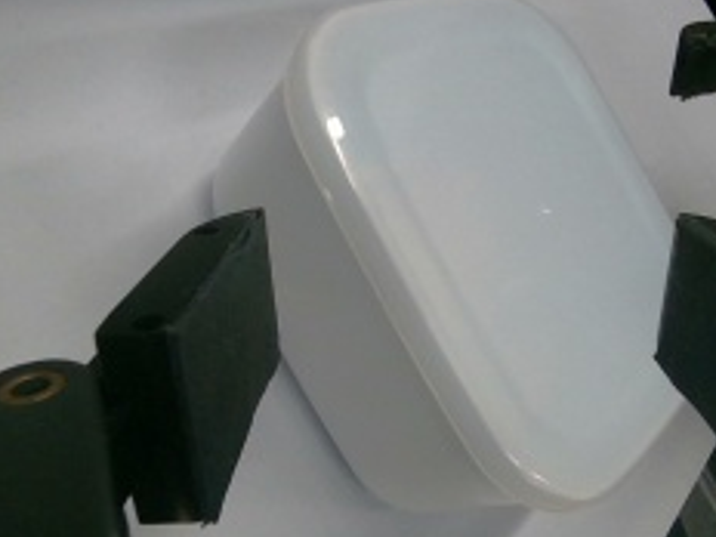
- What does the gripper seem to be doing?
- It seems to be picking up or putting down a container.
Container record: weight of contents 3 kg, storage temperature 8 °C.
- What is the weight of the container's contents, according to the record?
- The contents weigh 3 kg.
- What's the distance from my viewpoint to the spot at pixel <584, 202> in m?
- 0.175 m.
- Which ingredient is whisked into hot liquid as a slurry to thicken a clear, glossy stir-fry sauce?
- Cornstarch
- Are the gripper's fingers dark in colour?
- Yes, the gripper's fingers are dark.
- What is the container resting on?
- A plain pale surface
